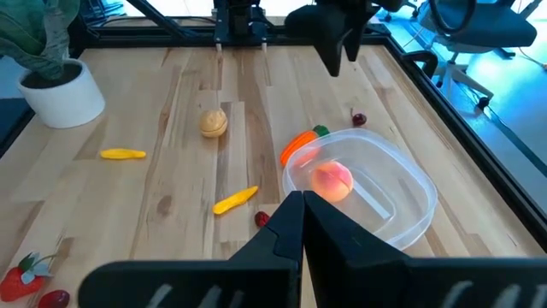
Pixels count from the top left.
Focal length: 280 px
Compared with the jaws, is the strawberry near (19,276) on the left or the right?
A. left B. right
A.
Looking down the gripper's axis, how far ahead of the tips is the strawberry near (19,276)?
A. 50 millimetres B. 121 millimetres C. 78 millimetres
B.
